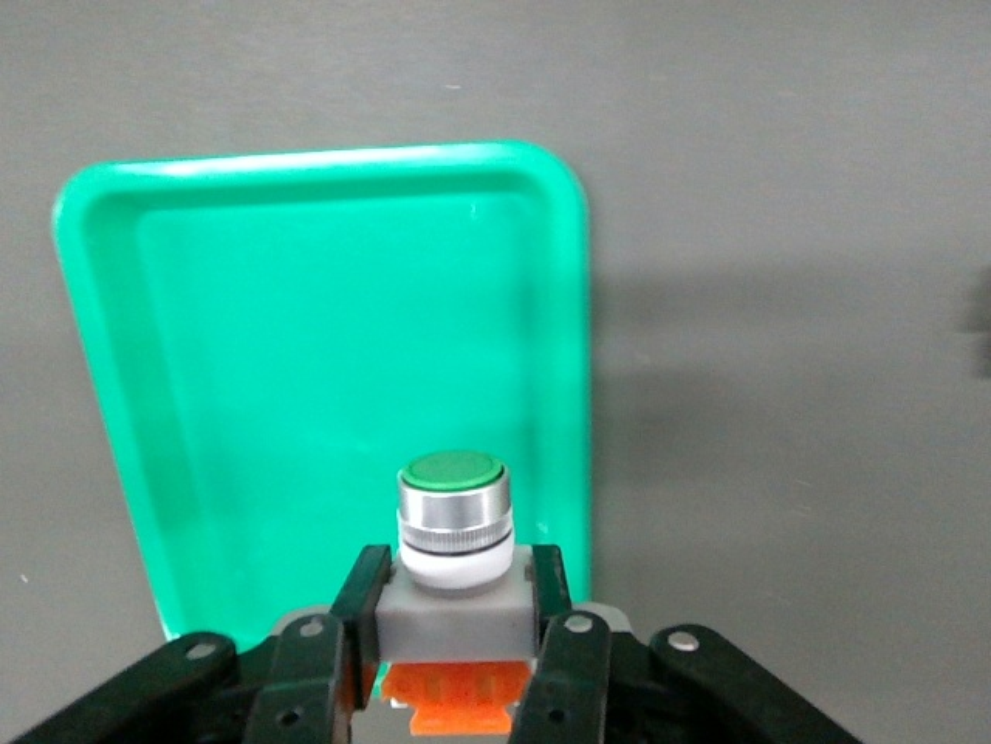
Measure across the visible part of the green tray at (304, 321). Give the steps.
Actual size ≈ 26.4 cm
Opposite edges: (102, 409), (587, 381)
Size in pixels = √((587 - 102)² + (409 - 381)²) = 486 px
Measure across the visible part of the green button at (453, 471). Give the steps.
Actual size ≈ 2.5 cm
Opposite edges: (401, 471), (502, 471)
Size in pixels = 502 - 401 = 101 px
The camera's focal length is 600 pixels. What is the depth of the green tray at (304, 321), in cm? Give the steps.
Depth = focal length · actual size / size in pixels = 600 · 26.4 / 486 = 32.6 cm
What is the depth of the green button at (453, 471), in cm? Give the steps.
Depth = focal length · actual size / size in pixels = 600 · 2.5 / 101 = 14.9 cm
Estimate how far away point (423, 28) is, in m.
0.291
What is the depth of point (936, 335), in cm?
33.7
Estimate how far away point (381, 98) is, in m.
0.301
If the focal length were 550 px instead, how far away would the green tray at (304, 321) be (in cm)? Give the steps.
Depth = focal length · actual size / size in pixels = 550 · 26.4 / 486 = 29.9 cm
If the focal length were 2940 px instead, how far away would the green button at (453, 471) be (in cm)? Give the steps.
Depth = focal length · actual size / size in pixels = 2940 · 2.5 / 101 = 72.8 cm
